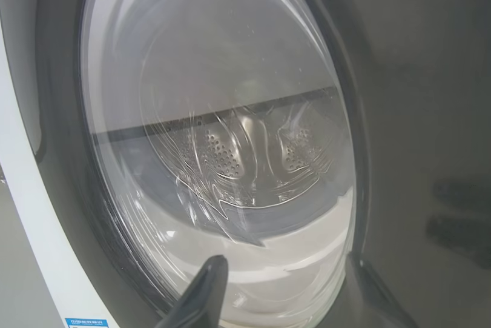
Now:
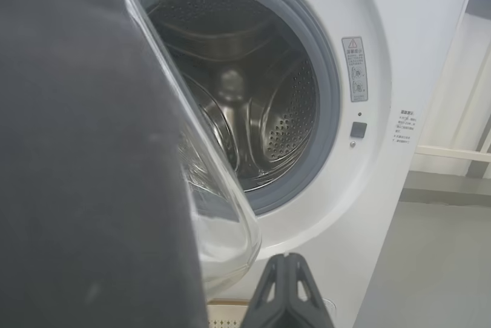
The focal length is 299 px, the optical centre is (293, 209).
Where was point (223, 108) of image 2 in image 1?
[243, 118]
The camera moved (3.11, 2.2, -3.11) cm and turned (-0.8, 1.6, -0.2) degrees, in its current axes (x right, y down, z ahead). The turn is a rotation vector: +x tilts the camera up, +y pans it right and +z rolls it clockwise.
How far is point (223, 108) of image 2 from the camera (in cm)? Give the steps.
Same point in image 1: (243, 118)
Lens distortion: small
Corrected for the turn = (243, 118) rotated by (0.8, -1.6, 0.2) degrees = (234, 113)
Shift in x = 234 − 223 = 11 px
Pixels from centre = 234 − 293 = -59 px
Depth = (focal length × move right − pixels from centre × move ahead) / shift = (299 × 3.11 − (-59) × (-3.11)) / 11 = (929.89 − 183.49) / 11 = 746.4 / 11 = 67.9 cm
